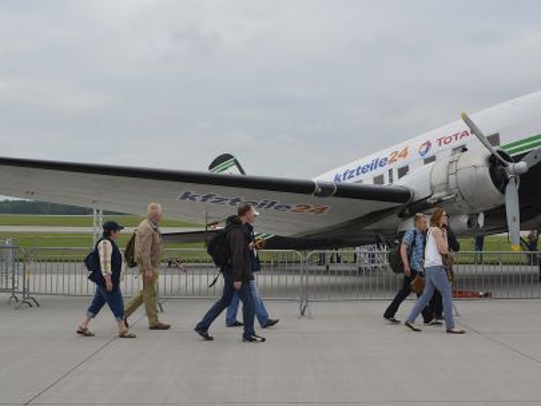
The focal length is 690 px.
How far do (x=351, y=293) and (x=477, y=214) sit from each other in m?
3.28

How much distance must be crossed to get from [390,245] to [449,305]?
9652 mm

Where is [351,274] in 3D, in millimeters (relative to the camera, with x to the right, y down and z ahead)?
(2734, 2393, 23103)

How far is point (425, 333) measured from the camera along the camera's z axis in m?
9.55

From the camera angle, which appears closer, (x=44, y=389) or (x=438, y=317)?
(x=44, y=389)

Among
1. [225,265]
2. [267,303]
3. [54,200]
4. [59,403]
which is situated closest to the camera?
[59,403]

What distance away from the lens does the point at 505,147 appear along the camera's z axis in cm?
1515

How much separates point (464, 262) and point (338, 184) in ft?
10.8

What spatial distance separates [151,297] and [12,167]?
542 cm

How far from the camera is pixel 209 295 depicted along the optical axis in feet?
48.9

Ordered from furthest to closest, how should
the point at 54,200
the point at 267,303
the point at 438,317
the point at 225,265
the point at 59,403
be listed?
the point at 54,200, the point at 267,303, the point at 438,317, the point at 225,265, the point at 59,403

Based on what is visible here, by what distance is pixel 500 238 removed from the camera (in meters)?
60.5

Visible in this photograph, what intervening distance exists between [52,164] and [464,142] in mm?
9172

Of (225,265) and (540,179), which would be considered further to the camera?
(540,179)

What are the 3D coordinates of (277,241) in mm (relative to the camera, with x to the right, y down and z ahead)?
(209, 1183, 21436)

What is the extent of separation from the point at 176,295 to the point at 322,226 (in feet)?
17.3

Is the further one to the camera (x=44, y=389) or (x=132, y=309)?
(x=132, y=309)

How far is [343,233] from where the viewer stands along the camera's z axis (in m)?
18.9

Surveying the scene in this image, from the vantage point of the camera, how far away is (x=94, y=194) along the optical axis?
1563 cm

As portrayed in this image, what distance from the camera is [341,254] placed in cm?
1403

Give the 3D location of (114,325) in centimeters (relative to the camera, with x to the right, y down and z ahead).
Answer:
(-237, 185, 1052)

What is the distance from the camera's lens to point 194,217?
18.2 m

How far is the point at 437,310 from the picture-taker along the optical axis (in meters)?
10.4
